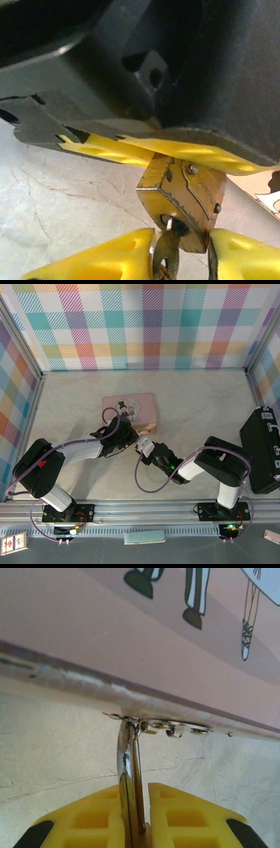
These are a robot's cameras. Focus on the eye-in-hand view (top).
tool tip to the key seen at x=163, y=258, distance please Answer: 1.3cm.
